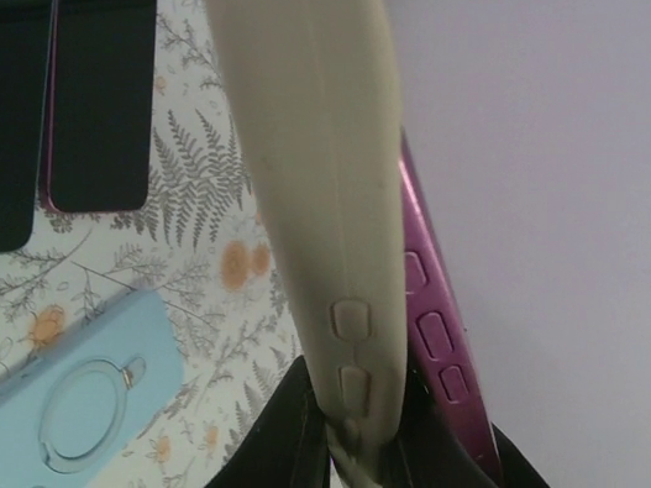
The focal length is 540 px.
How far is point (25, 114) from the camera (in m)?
0.251
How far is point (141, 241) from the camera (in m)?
0.335
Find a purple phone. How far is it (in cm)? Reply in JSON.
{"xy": [105, 9], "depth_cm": 29.5}
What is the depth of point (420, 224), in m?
0.067
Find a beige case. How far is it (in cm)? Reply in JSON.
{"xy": [294, 3], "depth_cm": 5.1}
